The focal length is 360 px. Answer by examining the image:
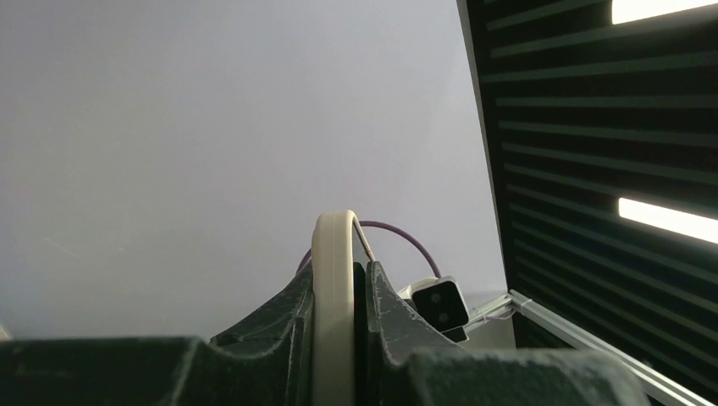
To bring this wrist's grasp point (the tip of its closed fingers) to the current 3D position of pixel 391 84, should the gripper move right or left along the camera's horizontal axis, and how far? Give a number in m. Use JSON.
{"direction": "right", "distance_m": 0.063}

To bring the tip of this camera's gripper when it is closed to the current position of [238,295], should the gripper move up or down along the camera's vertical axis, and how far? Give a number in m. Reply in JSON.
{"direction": "down", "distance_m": 0.155}

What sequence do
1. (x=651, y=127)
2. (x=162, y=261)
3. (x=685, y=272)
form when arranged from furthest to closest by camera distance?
1. (x=685, y=272)
2. (x=651, y=127)
3. (x=162, y=261)

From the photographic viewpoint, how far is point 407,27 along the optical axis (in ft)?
2.377

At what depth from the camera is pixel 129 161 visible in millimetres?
613

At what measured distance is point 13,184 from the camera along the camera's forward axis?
566 millimetres

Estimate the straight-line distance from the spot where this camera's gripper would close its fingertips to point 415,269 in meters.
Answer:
0.733

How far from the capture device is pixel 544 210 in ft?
9.047

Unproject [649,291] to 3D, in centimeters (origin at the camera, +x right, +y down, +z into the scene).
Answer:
(187.0, 55.9, 235.7)

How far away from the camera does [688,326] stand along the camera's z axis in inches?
88.34

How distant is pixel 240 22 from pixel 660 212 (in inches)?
97.08

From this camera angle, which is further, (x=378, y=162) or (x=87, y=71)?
(x=378, y=162)

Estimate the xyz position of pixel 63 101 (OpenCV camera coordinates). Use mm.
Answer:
(-473, -164, 565)

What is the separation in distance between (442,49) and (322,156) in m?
0.341

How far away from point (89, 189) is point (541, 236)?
2980 mm

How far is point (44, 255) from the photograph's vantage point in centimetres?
59.9

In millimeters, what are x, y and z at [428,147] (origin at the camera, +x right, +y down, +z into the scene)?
(139, -128, 798)

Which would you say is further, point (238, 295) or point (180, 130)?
point (238, 295)

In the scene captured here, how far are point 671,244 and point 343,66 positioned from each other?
2.405m

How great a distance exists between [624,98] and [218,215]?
229.6 centimetres

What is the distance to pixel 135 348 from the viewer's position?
0.033m

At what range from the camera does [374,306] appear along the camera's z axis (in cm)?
9.3

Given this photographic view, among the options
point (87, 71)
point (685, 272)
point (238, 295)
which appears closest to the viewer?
point (87, 71)

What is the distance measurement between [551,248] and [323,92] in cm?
273.0

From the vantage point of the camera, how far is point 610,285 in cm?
256.2

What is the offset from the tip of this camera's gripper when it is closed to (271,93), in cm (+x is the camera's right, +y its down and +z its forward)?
(-16.3, -23.1, 51.8)

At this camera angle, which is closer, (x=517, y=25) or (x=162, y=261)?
(x=162, y=261)
